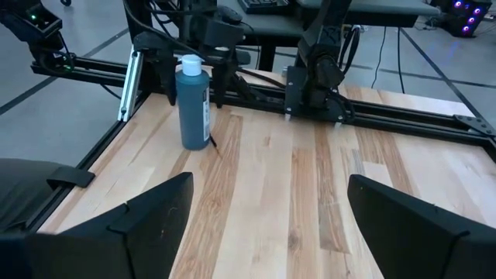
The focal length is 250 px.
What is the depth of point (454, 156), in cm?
50.0
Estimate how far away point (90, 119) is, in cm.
165.9
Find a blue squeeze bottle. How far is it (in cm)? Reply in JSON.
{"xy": [194, 116], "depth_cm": 40.6}
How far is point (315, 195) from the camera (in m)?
0.40
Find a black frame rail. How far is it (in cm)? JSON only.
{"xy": [372, 116], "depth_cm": 55.3}
